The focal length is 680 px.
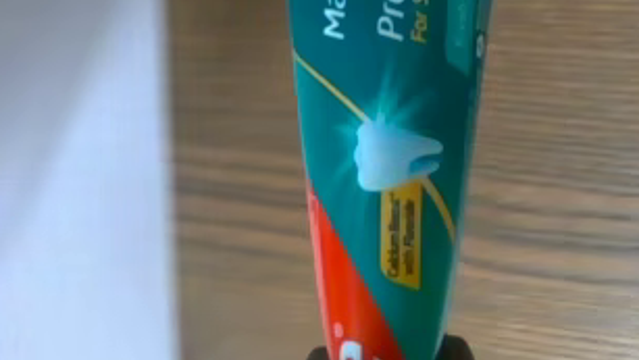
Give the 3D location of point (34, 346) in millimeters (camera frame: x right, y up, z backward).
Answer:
(-73, -42, -180)

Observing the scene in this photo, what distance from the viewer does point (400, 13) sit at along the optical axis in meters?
0.066

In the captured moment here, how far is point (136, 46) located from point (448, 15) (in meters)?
0.167

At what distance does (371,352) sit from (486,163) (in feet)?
0.449

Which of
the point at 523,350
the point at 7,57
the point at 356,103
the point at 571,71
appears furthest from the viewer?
the point at 523,350

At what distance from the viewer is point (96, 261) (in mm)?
203

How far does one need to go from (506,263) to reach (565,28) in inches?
2.87

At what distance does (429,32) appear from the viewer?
66 mm

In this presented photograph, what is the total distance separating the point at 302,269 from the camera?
0.231 meters

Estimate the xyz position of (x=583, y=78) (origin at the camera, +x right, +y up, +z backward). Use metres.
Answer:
(0.075, 0.029, -0.185)

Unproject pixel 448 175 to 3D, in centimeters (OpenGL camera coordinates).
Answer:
(1.3, 0.0, -6.9)

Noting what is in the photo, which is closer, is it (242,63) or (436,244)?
(436,244)

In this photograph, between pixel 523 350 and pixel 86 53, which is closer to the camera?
pixel 86 53

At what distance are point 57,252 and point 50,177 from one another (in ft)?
0.067

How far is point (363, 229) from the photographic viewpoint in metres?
0.071

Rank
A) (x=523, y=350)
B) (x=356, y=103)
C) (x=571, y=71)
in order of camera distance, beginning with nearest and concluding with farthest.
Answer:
(x=356, y=103) → (x=571, y=71) → (x=523, y=350)

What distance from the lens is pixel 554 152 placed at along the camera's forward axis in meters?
0.193

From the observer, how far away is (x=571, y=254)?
199mm

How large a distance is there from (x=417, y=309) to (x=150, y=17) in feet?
0.577

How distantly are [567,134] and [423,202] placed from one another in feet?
0.447

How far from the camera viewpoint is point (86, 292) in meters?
0.200

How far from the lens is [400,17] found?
0.217 feet

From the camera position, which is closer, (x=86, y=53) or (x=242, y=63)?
(x=86, y=53)
